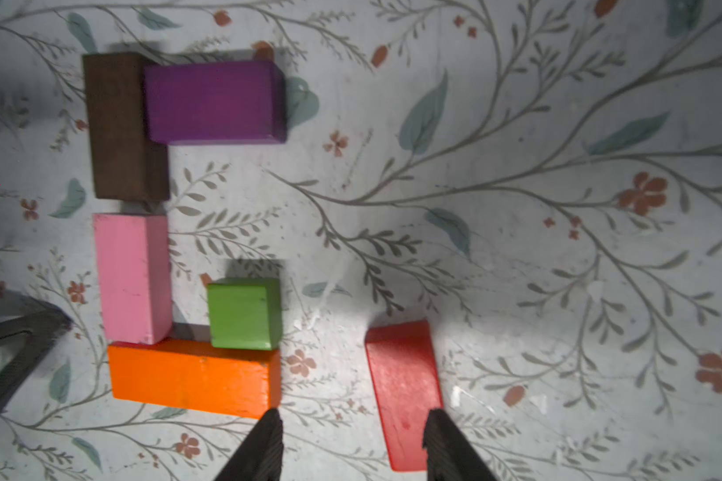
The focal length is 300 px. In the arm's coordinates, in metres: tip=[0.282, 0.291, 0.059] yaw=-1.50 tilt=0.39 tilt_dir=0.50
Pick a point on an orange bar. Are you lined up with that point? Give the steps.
Orange bar: at (181, 374)
Where the gripper would land: (373, 371)
Offset right in the picture ~ -0.097 m
Offset up in the picture ~ -0.012 m
Picture right, in the arm's axes = (cos(yaw), sin(yaw)) = (cos(-1.50), sin(-1.50)) = (0.071, -0.997)
Picture up, in the arm's axes = (-sin(yaw), cos(yaw)) = (0.997, 0.071)
Move = offset right * picture right + offset up * picture up = -0.097 * (0.071, -0.997) + (-0.012) * (0.997, 0.071) = (-0.019, 0.096) m
New position = tip + move = (0.282, 0.291) + (-0.019, 0.096) = (0.263, 0.387) m
Distance to move = sqrt((-0.019)**2 + 0.096**2) = 0.098 m
Lined up (within 0.02 m)? 0.098 >= 0.02, so no
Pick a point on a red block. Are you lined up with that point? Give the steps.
Red block: at (398, 346)
Where the gripper would land: (373, 371)
Offset right in the picture ~ 0.011 m
Offset up in the picture ~ 0.010 m
Picture right, in the arm's axes = (cos(yaw), sin(yaw)) = (cos(-1.50), sin(-1.50)) = (0.071, -0.997)
Picture up, in the arm's axes = (-sin(yaw), cos(yaw)) = (0.997, 0.071)
Move = offset right * picture right + offset up * picture up = 0.011 * (0.071, -0.997) + 0.010 * (0.997, 0.071) = (0.011, -0.010) m
New position = tip + move = (0.282, 0.291) + (0.011, -0.010) = (0.293, 0.281) m
Distance to move = sqrt(0.011**2 + (-0.010)**2) = 0.015 m
Lined up (within 0.02 m)? 0.015 < 0.02, so yes
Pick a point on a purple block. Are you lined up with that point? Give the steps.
Purple block: at (219, 103)
Where the gripper would land: (373, 371)
Offset right in the picture ~ -0.066 m
Offset up in the picture ~ 0.106 m
Picture right, in the arm's axes = (cos(yaw), sin(yaw)) = (cos(-1.50), sin(-1.50)) = (0.071, -0.997)
Picture up, in the arm's axes = (-sin(yaw), cos(yaw)) = (0.997, 0.071)
Move = offset right * picture right + offset up * picture up = -0.066 * (0.071, -0.997) + 0.106 * (0.997, 0.071) = (0.101, 0.073) m
New position = tip + move = (0.282, 0.291) + (0.101, 0.073) = (0.383, 0.364) m
Distance to move = sqrt(0.101**2 + 0.073**2) = 0.125 m
Lined up (within 0.02 m)? 0.125 >= 0.02, so no
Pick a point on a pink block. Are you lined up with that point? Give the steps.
Pink block: at (131, 238)
Where the gripper would land: (373, 371)
Offset right in the picture ~ -0.117 m
Offset up in the picture ~ 0.052 m
Picture right, in the arm's axes = (cos(yaw), sin(yaw)) = (cos(-1.50), sin(-1.50)) = (0.071, -0.997)
Picture up, in the arm's axes = (-sin(yaw), cos(yaw)) = (0.997, 0.071)
Move = offset right * picture right + offset up * picture up = -0.117 * (0.071, -0.997) + 0.052 * (0.997, 0.071) = (0.044, 0.120) m
New position = tip + move = (0.282, 0.291) + (0.044, 0.120) = (0.326, 0.411) m
Distance to move = sqrt(0.044**2 + 0.120**2) = 0.128 m
Lined up (within 0.02 m)? 0.128 >= 0.02, so no
